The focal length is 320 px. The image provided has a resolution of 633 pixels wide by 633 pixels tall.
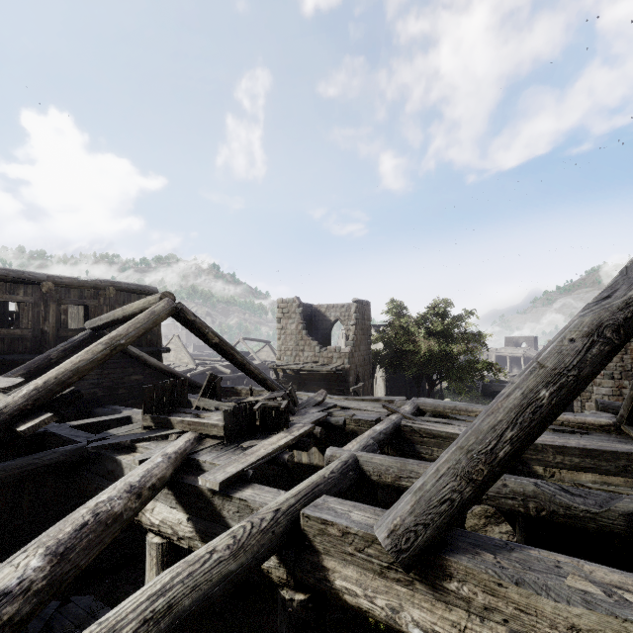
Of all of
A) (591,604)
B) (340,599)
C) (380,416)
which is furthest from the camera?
(380,416)

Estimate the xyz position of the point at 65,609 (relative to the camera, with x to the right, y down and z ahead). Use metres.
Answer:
(-6.76, 7.91, 8.54)

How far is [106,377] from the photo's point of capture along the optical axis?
10742 mm

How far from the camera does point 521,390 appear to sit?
293 cm

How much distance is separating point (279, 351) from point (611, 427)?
2037 centimetres

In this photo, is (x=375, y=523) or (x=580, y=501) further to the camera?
(x=580, y=501)

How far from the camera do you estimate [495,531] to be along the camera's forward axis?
3.88m

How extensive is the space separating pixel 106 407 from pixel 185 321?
470 centimetres

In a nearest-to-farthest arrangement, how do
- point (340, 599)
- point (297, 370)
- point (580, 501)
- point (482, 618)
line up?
point (482, 618) < point (340, 599) < point (580, 501) < point (297, 370)

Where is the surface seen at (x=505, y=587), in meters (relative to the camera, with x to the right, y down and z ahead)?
(1.47, 2.10, 2.45)

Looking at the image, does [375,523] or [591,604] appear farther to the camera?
[375,523]

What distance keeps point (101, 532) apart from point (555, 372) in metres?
4.32

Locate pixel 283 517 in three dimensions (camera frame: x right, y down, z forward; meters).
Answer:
(-0.36, 2.20, 3.46)

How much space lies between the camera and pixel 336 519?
3.31 m

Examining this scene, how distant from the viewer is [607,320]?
2924 millimetres

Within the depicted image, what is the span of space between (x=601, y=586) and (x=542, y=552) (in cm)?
40

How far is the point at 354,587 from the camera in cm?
306

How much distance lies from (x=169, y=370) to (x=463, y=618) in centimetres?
1217

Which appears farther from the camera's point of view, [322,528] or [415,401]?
[415,401]

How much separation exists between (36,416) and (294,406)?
4864mm

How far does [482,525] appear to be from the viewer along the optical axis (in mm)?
3959

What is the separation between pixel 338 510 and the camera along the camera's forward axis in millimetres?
3510

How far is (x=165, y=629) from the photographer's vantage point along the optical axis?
7.11ft
